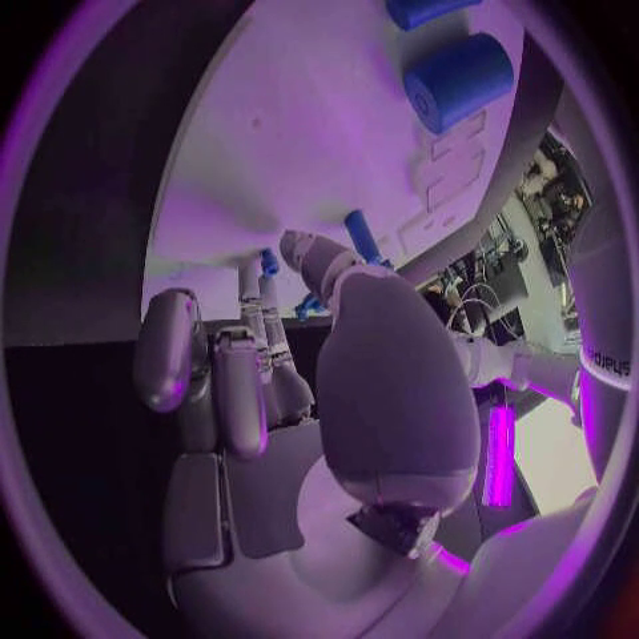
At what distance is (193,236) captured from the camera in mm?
103

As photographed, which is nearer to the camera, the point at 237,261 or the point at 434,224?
the point at 237,261

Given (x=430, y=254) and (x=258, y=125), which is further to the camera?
(x=430, y=254)

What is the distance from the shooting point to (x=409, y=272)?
1.379ft

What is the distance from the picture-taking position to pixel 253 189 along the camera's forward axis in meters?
0.097

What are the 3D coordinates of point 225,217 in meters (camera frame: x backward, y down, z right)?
(-0.105, -0.055, -0.060)

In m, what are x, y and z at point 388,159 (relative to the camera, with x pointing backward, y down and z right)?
(-0.108, -0.097, 0.056)

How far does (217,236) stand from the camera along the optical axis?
0.115 m

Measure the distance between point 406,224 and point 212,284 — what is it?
0.233 meters

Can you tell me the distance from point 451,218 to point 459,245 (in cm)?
26.5

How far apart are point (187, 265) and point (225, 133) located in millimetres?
95

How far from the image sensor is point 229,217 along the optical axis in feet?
0.350

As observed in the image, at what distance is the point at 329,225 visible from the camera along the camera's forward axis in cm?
15.6

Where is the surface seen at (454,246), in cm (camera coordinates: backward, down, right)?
(-39.1, -15.9, 38.8)

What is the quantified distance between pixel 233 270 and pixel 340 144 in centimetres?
12.5

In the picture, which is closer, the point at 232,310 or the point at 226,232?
the point at 226,232

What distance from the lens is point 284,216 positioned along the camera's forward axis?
128mm

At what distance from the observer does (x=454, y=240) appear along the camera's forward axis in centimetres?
34.2

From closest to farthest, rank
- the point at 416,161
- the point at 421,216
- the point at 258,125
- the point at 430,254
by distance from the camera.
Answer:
the point at 258,125, the point at 416,161, the point at 421,216, the point at 430,254

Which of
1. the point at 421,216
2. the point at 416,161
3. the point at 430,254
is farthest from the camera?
the point at 430,254

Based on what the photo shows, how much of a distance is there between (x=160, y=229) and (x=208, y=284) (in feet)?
0.252

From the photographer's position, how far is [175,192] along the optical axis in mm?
71

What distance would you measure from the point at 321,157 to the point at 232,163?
0.054 m
